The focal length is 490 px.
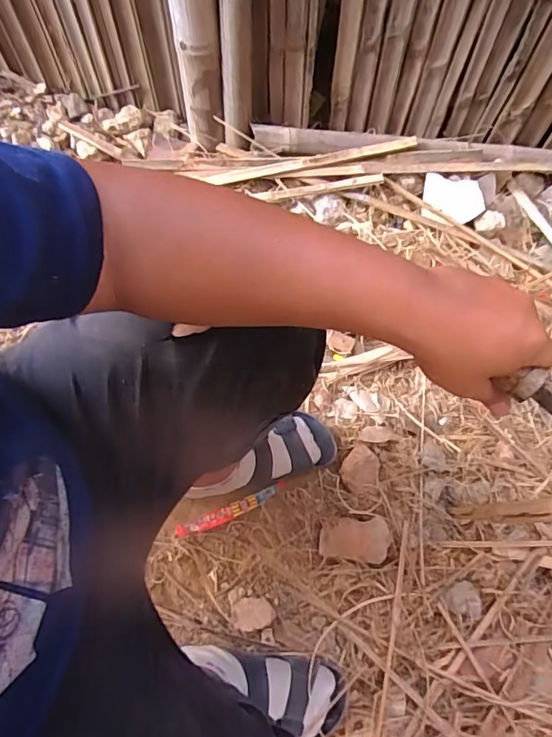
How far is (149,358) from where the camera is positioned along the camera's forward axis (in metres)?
0.418

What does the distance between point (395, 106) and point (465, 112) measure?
128mm

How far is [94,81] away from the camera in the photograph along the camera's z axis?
0.933m

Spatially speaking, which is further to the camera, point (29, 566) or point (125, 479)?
point (125, 479)

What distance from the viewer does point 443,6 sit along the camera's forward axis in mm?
740

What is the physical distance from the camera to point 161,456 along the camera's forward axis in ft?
1.432

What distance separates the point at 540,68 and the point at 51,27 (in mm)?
845

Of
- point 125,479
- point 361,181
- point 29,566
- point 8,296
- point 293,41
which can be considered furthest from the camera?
point 361,181

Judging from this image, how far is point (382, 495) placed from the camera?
0.758m

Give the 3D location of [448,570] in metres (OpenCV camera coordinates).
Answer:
(0.256, 0.299, 0.723)

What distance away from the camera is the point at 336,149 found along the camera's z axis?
897mm

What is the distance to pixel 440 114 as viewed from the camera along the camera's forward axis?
0.905 m

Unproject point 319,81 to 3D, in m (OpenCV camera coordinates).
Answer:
(0.090, -0.592, 1.001)

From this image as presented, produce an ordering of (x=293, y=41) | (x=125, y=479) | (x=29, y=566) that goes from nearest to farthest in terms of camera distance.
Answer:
1. (x=29, y=566)
2. (x=125, y=479)
3. (x=293, y=41)

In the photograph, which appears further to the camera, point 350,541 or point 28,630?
point 350,541

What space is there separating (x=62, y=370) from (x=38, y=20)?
0.768 meters

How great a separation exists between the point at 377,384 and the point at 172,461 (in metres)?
0.478

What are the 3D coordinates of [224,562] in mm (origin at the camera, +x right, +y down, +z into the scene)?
(-79, 298, 747)

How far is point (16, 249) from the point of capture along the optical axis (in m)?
0.270

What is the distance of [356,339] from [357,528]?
31.7 centimetres

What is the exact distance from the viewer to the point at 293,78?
86.2cm

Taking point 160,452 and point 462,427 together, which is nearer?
point 160,452

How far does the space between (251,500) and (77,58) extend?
854 mm
